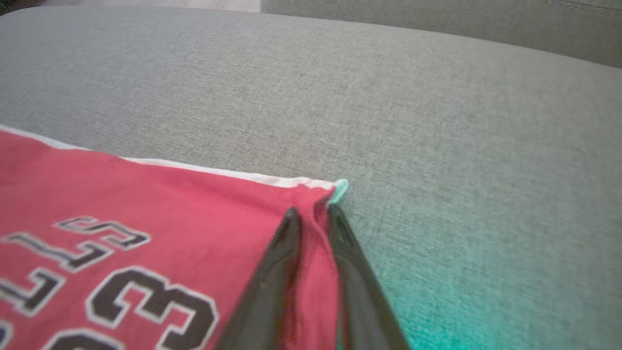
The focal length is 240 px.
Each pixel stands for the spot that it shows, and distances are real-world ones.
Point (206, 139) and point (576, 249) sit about 16.3 centimetres from each other.
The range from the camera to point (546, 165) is 9.8 centimetres.
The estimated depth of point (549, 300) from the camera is 7.5 centimetres.
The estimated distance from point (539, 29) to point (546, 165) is 26.4 centimetres.
